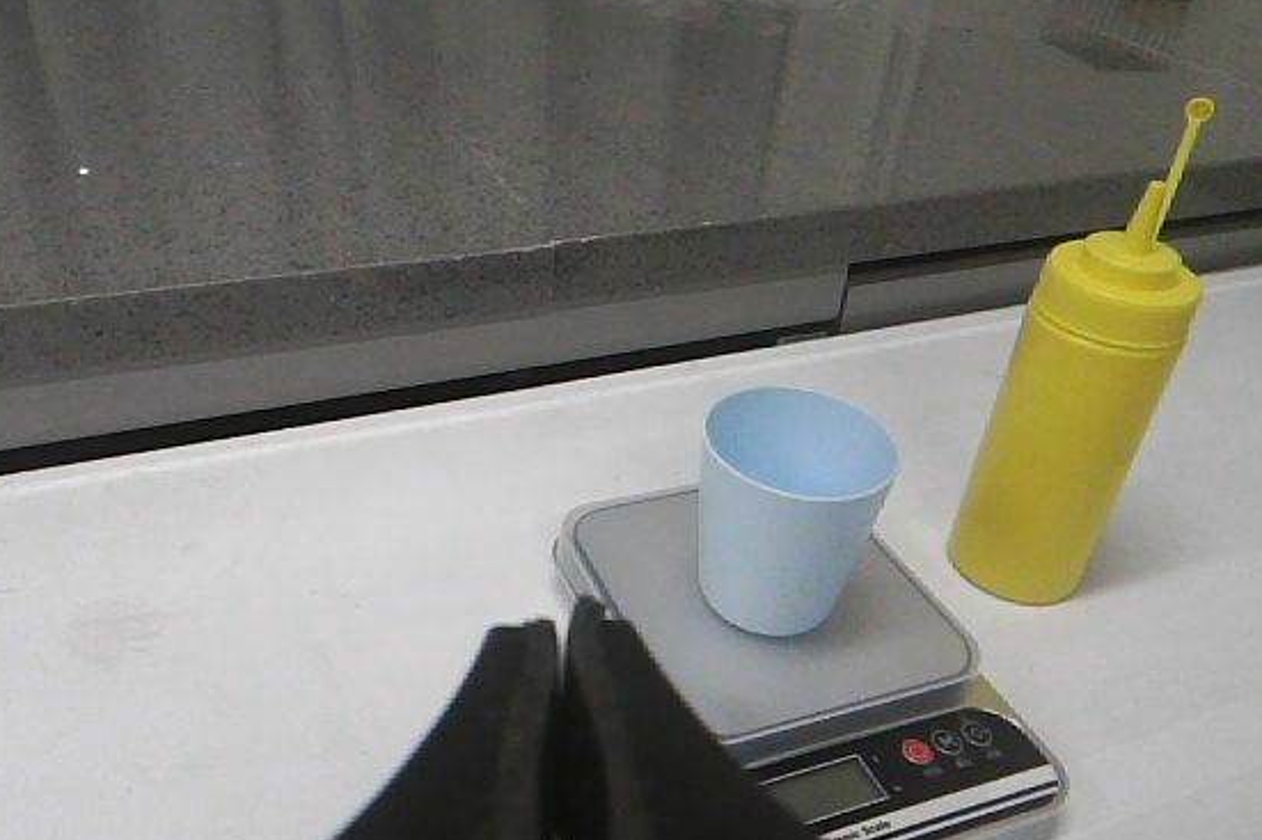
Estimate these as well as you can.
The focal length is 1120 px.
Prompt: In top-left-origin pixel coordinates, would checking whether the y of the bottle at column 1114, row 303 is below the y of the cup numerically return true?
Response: yes

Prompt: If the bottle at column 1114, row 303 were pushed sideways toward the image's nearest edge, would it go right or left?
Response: right

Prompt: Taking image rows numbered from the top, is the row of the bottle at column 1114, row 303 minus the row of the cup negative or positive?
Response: negative

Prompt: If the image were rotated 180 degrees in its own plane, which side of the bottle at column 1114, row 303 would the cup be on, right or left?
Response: right

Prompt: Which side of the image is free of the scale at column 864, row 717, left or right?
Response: left

